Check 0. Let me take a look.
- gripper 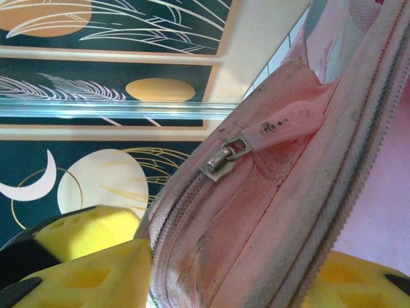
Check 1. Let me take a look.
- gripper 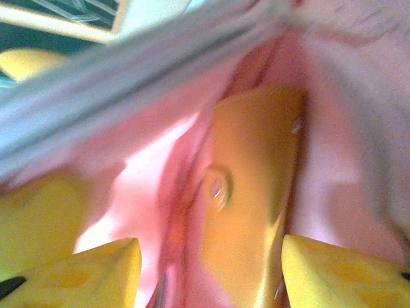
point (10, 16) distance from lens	17 inches
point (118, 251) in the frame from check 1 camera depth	3 inches
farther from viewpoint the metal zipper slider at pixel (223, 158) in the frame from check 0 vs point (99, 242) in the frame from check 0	point (99, 242) in the frame from check 0
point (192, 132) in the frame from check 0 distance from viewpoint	30 inches
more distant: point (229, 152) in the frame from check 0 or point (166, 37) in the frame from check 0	point (166, 37) in the frame from check 0
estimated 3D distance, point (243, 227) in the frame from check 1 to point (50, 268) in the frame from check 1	3 inches
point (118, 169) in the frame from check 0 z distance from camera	29 inches
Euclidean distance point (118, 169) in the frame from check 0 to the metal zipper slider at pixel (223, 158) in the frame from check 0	27 inches
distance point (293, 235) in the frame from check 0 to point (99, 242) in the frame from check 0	5 inches
